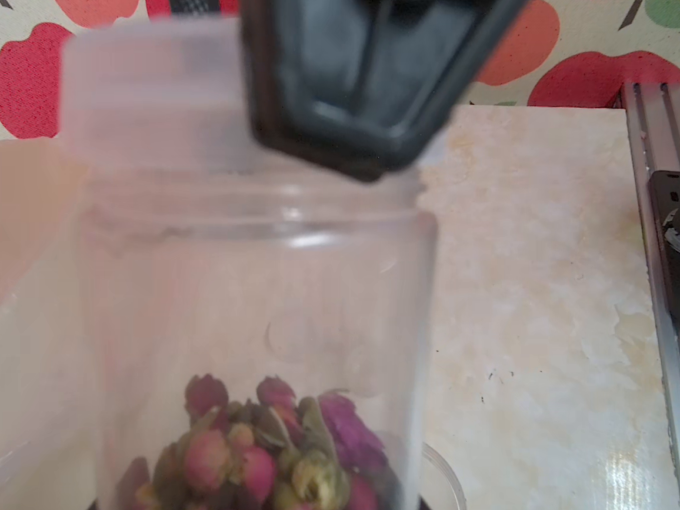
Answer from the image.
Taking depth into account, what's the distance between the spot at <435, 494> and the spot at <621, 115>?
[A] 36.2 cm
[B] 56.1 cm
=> B
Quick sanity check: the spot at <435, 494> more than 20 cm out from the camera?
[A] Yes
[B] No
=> A
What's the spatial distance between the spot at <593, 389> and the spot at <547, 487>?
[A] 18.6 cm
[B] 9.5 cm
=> B
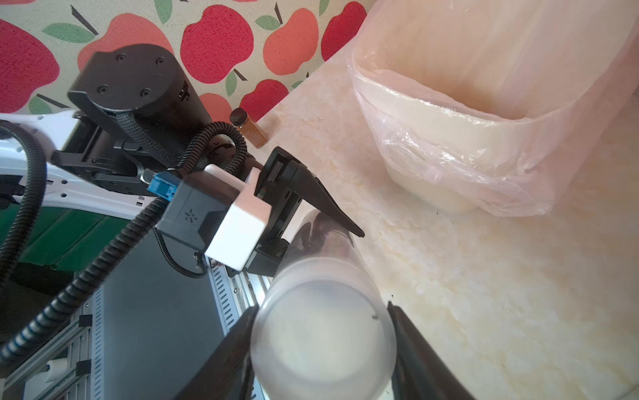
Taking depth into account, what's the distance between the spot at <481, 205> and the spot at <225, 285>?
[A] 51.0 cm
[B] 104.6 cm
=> A
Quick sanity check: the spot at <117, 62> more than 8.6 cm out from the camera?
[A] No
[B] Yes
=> B
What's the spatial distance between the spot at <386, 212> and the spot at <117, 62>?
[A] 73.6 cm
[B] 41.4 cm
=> B
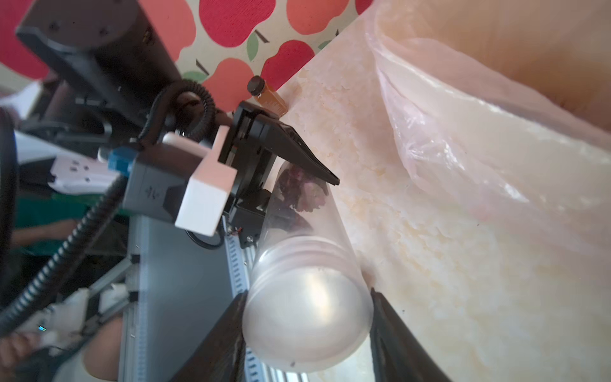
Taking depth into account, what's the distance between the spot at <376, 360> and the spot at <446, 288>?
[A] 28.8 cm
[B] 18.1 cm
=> A
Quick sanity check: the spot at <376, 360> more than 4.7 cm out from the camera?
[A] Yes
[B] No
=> A
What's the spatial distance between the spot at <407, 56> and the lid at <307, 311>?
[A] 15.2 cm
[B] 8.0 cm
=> A
